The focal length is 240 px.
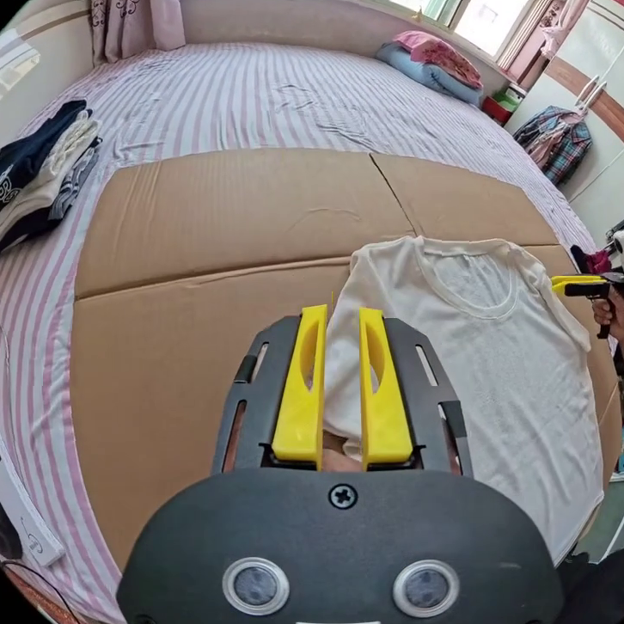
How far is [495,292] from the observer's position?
13.44 inches

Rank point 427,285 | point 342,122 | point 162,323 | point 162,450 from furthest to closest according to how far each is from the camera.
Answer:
point 342,122 > point 427,285 > point 162,323 > point 162,450

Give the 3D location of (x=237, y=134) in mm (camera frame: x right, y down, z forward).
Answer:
(-166, -374, 423)

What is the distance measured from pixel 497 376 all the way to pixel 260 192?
444 millimetres

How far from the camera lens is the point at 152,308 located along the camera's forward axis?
0.24 metres

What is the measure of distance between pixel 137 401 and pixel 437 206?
1.820 feet

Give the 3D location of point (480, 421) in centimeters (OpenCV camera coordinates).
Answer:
(21.5, 14.4, 24.7)

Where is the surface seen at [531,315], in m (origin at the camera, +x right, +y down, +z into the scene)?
(0.413, 0.008, 0.339)

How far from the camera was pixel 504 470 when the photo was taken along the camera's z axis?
22.0 cm

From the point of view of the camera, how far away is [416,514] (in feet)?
0.13

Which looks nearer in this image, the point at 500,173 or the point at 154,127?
the point at 154,127

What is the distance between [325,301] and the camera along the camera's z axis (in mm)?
283

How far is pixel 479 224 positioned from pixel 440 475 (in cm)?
53.9

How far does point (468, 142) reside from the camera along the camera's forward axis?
0.69m

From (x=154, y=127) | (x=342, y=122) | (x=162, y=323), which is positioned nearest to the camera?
(x=162, y=323)

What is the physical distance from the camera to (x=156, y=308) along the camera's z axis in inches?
9.62

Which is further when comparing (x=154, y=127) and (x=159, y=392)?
(x=154, y=127)

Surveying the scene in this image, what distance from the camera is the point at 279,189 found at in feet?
1.12

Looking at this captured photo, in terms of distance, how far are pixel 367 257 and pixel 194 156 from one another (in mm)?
351

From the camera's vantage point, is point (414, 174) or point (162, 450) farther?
point (414, 174)

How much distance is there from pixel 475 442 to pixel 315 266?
0.31m

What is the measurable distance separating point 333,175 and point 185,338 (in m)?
0.34

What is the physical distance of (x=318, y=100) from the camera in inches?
22.16
